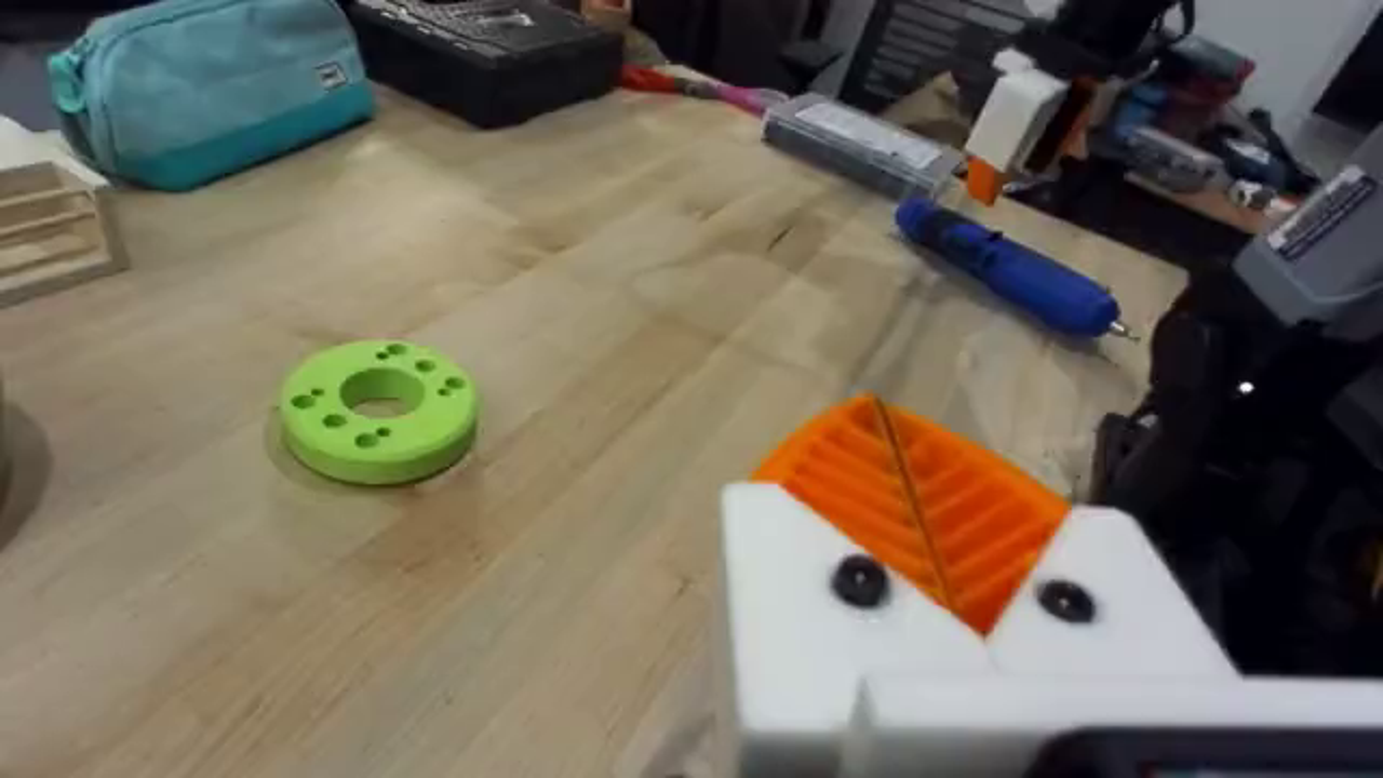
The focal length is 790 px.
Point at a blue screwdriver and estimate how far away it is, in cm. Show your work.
Pixel: (1025, 277)
Edges: (894, 215), (1130, 332)
Size in pixels = sqrt((1130 - 894)^2 + (332 - 215)^2) = 263 px
True size: about 22.5 cm
Distance from the camera = focal length * true size / size in pixels = 790 * 22.5 / 263 = 67.6 cm
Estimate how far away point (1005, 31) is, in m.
1.700
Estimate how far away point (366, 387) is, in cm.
38.9
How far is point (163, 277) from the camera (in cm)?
43.6
